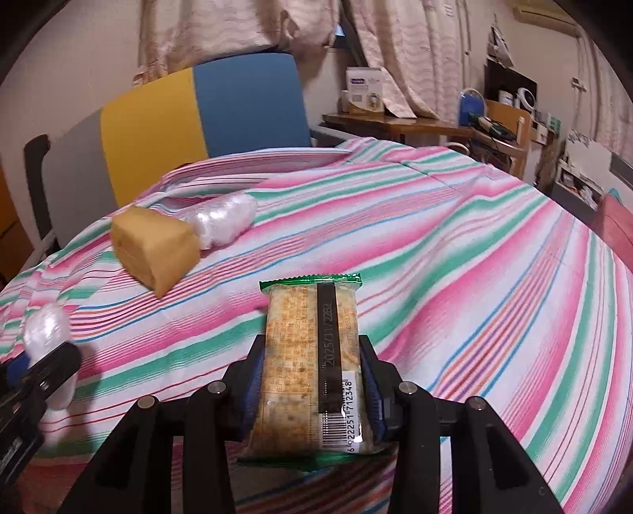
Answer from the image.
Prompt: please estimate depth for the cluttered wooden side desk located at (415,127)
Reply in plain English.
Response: Along the camera's viewing axis, the cluttered wooden side desk located at (415,127) is 67.6 centimetres out.

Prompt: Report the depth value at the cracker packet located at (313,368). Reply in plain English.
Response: Measured from the camera, the cracker packet located at (313,368) is 9.8 centimetres away.

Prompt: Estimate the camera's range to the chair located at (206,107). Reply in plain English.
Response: The depth at the chair located at (206,107) is 61.1 centimetres.

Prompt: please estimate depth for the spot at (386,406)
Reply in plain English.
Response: Along the camera's viewing axis, the spot at (386,406) is 7.0 centimetres out.

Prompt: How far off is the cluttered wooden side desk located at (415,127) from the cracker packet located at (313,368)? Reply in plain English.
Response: The cracker packet located at (313,368) and the cluttered wooden side desk located at (415,127) are 88.7 centimetres apart.

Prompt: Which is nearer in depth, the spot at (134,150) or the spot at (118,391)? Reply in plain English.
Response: Of the spot at (134,150) and the spot at (118,391), the one in front from the camera's view is the spot at (118,391).

